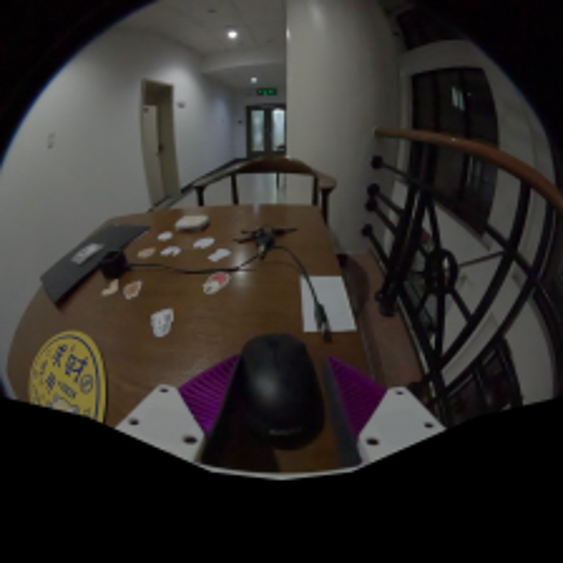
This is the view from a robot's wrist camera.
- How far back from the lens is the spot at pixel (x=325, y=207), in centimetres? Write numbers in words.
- Eighty-two centimetres.
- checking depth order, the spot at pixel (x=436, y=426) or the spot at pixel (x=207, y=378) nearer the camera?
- The spot at pixel (x=436, y=426).
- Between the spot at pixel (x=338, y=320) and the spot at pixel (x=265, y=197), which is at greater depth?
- The spot at pixel (x=265, y=197).
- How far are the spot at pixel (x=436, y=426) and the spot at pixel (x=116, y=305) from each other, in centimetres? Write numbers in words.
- Thirty-seven centimetres.
